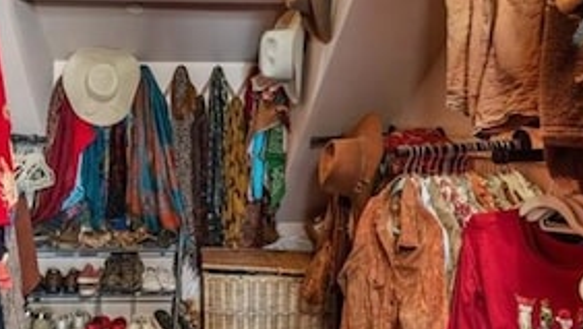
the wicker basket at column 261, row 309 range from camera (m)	2.81
